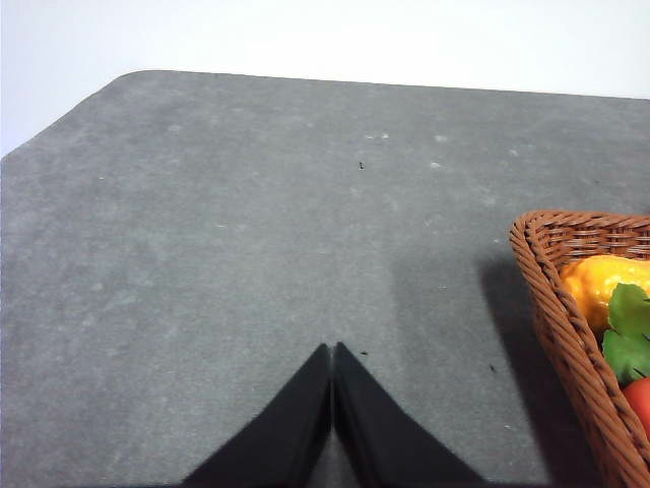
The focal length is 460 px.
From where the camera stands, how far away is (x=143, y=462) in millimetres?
215

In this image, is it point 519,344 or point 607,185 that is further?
point 607,185

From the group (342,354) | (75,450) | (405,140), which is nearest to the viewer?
(342,354)

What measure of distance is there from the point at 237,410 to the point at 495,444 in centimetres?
13.2

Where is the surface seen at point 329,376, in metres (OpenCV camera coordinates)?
(-0.002, 0.031, 0.106)

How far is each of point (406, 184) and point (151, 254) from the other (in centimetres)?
24.4

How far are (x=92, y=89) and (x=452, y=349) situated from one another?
27.39 inches

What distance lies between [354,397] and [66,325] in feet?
0.823

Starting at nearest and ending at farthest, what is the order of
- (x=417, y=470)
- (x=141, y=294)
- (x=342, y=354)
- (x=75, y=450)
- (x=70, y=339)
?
(x=417, y=470) → (x=342, y=354) → (x=75, y=450) → (x=70, y=339) → (x=141, y=294)

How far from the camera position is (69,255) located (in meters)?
0.335

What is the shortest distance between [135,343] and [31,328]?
0.064 metres

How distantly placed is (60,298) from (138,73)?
1.728 ft

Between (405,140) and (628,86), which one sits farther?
(628,86)

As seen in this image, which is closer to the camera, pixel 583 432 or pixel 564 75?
pixel 583 432

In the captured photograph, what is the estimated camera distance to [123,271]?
0.324 m

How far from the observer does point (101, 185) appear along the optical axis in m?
0.418

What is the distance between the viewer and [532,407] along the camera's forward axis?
253 millimetres

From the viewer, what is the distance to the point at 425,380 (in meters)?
0.263

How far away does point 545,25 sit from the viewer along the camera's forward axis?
664 mm

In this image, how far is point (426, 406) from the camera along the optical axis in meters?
0.250

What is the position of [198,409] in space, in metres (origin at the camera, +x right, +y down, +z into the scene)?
(-0.072, 0.086, 0.239)

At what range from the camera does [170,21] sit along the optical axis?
66.4 cm

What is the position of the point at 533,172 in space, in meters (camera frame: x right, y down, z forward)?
(0.206, -0.075, 0.489)
